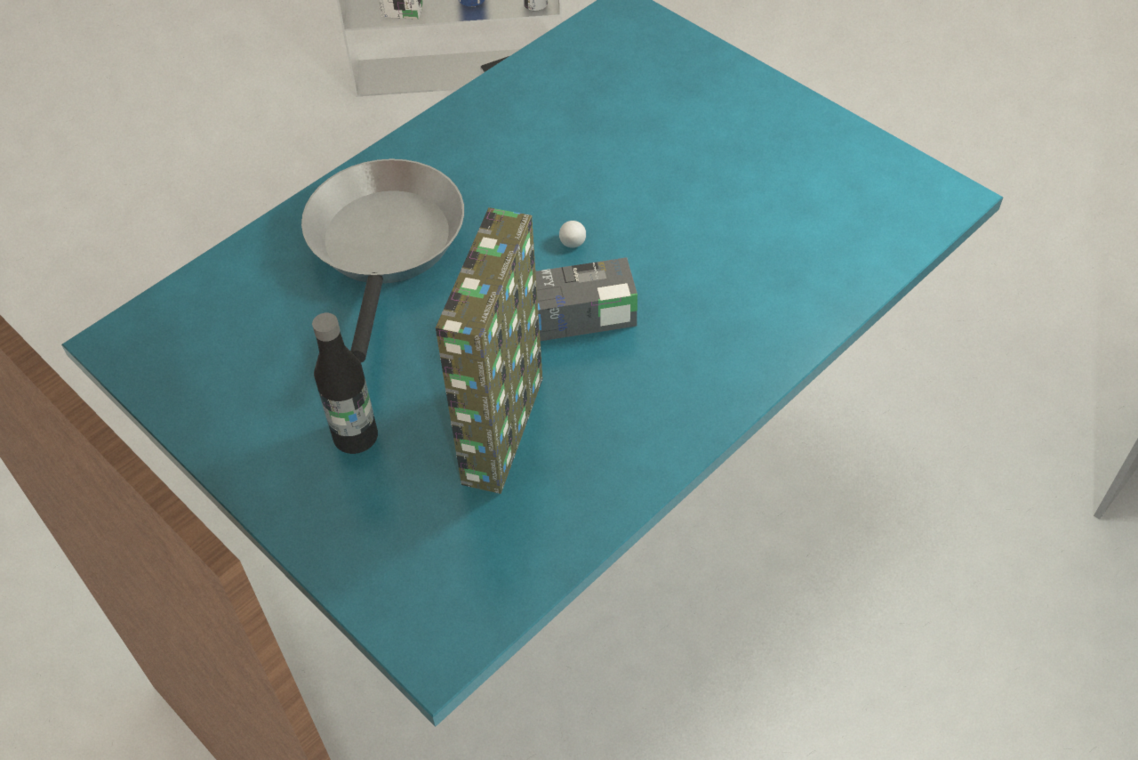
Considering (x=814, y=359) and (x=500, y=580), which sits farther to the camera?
(x=814, y=359)

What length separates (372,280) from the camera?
1.799 meters

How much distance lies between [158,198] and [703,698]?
1.921m

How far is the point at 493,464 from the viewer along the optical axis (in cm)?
158.1

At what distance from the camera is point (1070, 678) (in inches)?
96.29

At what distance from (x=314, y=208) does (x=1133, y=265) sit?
2.110 meters

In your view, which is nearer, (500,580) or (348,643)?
(500,580)

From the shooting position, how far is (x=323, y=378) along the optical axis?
156.2cm

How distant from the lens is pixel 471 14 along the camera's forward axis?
133.50 inches

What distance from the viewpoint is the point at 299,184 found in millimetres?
3334

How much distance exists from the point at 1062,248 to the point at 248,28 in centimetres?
234.7

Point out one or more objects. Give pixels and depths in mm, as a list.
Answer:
- box (492, 349): 1437 mm
- pan (381, 227): 1923 mm

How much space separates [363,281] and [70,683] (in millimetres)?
1178

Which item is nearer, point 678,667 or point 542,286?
point 542,286

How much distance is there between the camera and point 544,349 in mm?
1776

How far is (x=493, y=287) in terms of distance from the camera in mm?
1426

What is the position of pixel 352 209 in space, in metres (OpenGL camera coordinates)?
(-0.331, 0.260, -1.948)

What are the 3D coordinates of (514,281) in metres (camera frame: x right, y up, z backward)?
(-0.063, 0.114, -1.476)
